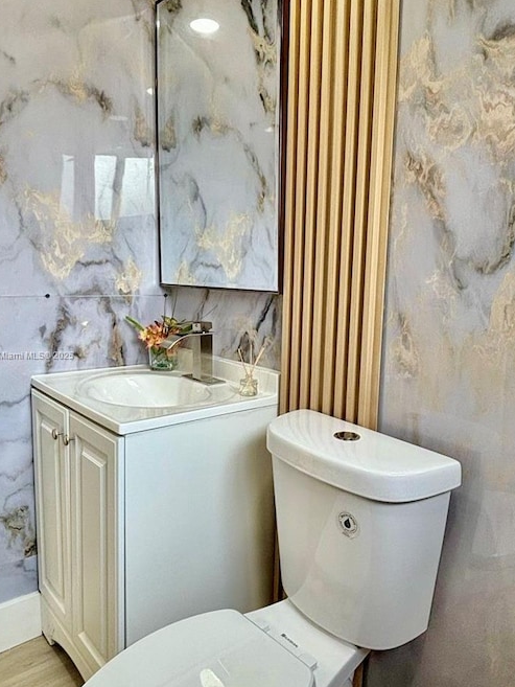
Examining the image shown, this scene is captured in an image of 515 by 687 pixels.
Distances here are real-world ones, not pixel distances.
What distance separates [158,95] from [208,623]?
1.65 m

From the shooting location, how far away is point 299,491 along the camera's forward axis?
122 cm

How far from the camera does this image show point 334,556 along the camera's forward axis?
1.15 metres

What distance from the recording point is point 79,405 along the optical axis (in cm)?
146

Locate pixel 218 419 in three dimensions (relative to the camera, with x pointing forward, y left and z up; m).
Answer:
(1.48, 0.10, -0.20)

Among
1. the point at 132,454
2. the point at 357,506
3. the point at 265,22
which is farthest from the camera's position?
the point at 265,22

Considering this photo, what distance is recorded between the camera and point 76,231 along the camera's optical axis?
183 centimetres

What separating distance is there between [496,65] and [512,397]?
63cm

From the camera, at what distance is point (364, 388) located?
1.33 meters

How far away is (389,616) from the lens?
3.65 feet

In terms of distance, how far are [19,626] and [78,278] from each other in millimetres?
1142

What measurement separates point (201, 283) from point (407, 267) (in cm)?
81

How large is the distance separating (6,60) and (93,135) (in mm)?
304

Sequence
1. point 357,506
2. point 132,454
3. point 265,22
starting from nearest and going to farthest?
point 357,506 < point 132,454 < point 265,22

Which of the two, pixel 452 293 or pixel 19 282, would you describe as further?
pixel 19 282

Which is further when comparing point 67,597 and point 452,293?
point 67,597

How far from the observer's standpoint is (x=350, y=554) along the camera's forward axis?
3.65 ft

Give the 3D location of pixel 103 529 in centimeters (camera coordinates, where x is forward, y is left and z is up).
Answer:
(139, 38, -46)

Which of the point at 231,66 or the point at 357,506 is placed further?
the point at 231,66

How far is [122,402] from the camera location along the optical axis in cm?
180

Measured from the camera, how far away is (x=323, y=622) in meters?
1.19

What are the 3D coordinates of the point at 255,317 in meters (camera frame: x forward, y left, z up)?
(1.73, 0.01, 0.08)

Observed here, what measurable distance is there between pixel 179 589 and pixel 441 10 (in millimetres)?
1478
